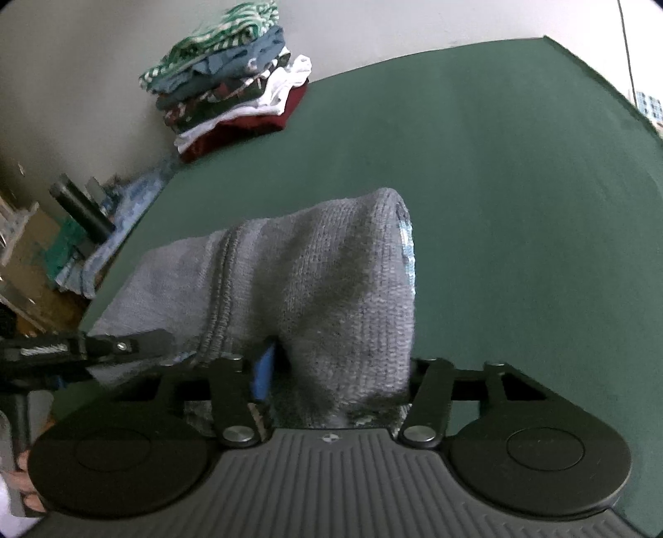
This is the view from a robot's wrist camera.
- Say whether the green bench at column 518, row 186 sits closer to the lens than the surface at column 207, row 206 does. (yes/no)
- Yes.
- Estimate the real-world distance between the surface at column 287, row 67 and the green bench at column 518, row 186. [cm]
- Approx. 44.4 centimeters.
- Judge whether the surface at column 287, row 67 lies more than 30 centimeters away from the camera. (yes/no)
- Yes.
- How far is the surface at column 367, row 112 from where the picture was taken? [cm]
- Approx. 35.9 centimeters.
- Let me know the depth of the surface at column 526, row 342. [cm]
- Approx. 13.6 centimeters.
